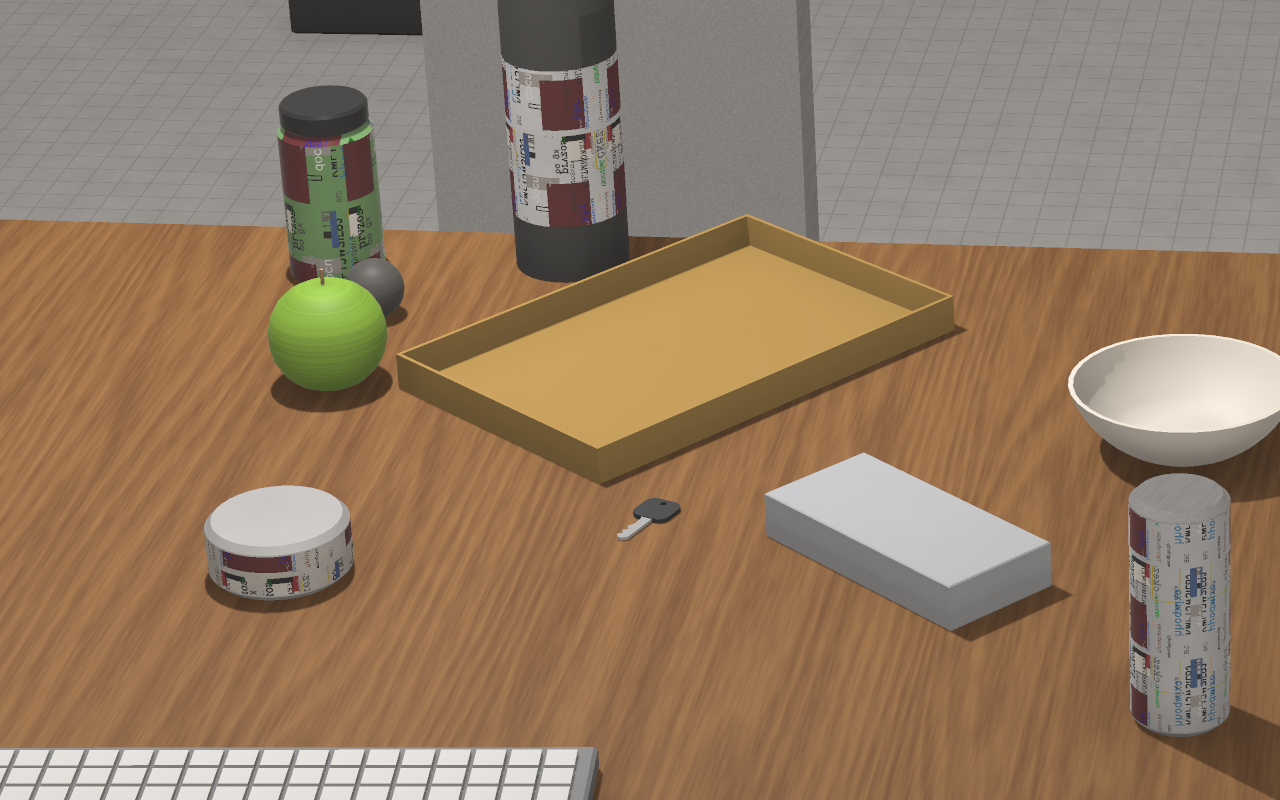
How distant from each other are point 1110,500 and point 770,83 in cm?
136.2

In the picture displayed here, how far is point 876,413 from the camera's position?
2697 mm

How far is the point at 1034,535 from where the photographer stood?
2478 millimetres

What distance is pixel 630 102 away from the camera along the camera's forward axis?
391.7 centimetres

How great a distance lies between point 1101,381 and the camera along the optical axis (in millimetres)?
2658

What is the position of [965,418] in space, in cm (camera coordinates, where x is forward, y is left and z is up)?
(268.3, -19.9, -1.1)

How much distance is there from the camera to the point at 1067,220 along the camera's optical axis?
4838mm

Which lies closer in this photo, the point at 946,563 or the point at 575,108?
the point at 946,563

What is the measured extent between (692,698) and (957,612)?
0.162 m

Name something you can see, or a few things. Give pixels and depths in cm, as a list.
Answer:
- tray (673,346): 279.4 cm
- key (650,514): 258.5 cm

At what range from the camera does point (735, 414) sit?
269.0cm

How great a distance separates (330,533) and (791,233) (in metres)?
0.503

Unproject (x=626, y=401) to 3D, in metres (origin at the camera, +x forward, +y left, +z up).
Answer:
(2.725, 0.008, -0.001)

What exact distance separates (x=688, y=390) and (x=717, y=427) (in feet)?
0.192

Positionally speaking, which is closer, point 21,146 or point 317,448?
point 317,448

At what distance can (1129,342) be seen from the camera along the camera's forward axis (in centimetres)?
267.2

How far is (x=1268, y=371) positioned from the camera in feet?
8.680
